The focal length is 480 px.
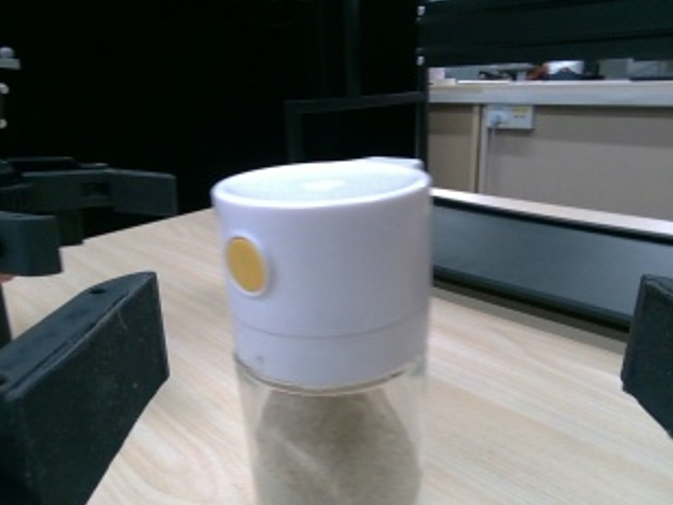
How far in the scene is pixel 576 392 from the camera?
21.3cm

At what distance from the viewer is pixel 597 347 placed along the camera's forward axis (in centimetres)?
24.7

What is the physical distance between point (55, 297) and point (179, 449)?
22.9cm

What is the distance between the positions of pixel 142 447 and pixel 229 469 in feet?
0.14

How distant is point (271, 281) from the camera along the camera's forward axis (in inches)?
3.18

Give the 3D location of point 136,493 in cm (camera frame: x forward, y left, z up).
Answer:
(17.3, 7.3, -8.8)

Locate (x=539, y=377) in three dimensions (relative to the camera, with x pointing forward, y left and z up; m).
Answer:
(0.226, -0.098, -0.061)

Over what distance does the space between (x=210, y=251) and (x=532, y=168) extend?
3.832 feet

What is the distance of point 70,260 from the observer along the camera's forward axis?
435mm

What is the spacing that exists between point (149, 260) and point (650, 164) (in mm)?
1242

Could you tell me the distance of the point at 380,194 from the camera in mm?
80

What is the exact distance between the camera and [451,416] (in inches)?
7.94

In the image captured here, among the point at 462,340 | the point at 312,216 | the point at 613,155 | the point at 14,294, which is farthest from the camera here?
the point at 613,155

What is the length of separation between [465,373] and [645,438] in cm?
7.8

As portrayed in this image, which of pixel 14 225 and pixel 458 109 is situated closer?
pixel 14 225

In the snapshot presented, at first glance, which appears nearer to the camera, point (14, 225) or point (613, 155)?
point (14, 225)

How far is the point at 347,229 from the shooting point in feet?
0.26

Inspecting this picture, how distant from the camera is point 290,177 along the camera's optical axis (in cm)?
9.7

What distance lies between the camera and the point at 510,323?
0.28m

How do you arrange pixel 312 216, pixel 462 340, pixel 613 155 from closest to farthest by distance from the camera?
pixel 312 216 < pixel 462 340 < pixel 613 155

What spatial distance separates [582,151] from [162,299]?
1.24m

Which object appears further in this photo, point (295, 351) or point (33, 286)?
point (33, 286)

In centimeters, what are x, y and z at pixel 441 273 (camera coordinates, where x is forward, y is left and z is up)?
(34.7, -7.7, -1.5)
